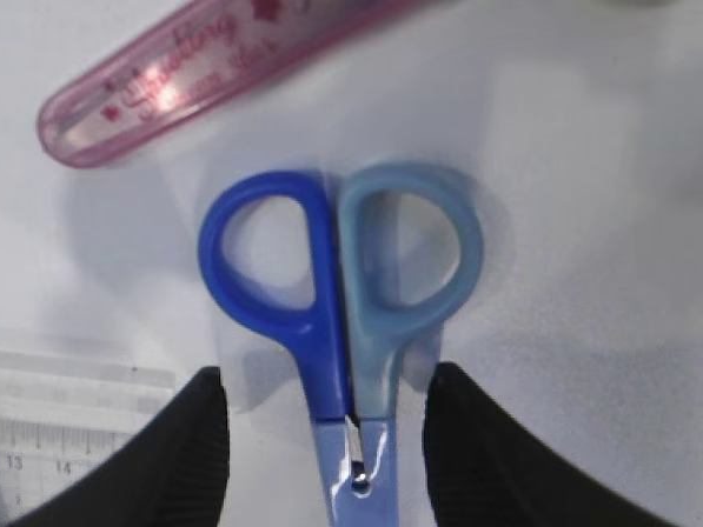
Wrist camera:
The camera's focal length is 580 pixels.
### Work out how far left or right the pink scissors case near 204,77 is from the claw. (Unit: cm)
left 1.9 centimetres

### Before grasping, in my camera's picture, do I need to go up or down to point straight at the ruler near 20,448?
down

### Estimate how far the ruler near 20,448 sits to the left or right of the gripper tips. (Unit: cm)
left 6.2 centimetres

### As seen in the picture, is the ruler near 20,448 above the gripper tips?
no

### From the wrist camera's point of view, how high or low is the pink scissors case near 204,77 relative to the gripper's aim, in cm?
up 6.1 centimetres

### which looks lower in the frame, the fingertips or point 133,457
point 133,457

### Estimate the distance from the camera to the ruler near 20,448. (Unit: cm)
11.9 centimetres

